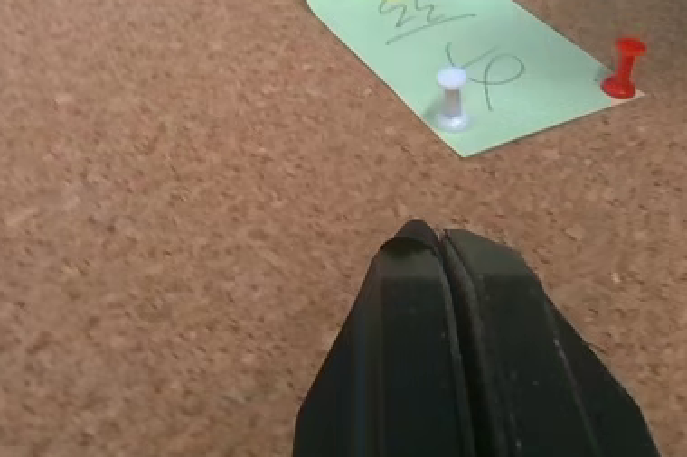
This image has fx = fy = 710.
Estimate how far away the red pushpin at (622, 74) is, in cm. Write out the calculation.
Real size ≈ 1.3 cm
Edges: (615, 97), (635, 39)
Apparent size = √((635 − 615)² + (97 − 39)²) = 61 px
Distance from the camera = focal length × real size ÷ apparent size = 710 × 1.3 ÷ 61 = 15.1 cm
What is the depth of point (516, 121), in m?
0.149
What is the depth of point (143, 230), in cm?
12.2
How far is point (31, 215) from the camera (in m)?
0.124
